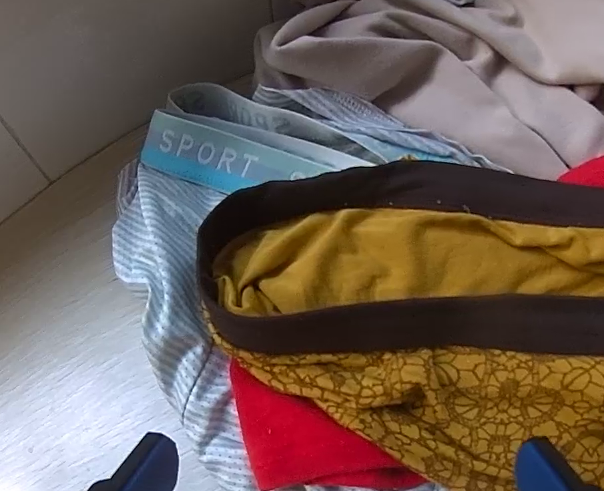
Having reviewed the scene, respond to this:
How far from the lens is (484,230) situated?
0.168 meters

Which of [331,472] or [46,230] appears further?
[46,230]

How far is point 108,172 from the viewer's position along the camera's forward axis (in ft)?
0.853

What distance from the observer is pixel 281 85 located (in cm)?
22.2

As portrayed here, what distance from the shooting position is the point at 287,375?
0.154 meters

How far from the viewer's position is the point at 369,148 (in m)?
0.199

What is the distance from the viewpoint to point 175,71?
27.0cm

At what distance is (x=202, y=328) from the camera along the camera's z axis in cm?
17.1

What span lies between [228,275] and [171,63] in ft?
0.600

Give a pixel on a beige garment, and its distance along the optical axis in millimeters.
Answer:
(562, 65), 195 millimeters

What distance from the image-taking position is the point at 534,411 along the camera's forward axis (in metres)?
0.134

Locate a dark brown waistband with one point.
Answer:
(496, 326)

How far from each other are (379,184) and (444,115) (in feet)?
0.224

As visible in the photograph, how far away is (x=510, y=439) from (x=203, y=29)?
300 millimetres

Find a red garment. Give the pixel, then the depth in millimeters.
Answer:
(295, 453), 136 millimeters

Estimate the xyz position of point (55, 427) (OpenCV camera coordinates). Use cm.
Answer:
(-13.6, 8.9, 17.5)

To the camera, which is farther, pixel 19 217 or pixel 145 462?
pixel 19 217

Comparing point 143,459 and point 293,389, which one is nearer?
point 143,459

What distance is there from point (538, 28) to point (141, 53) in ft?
0.854

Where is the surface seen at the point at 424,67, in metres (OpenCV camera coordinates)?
(0.067, -0.107, 0.216)
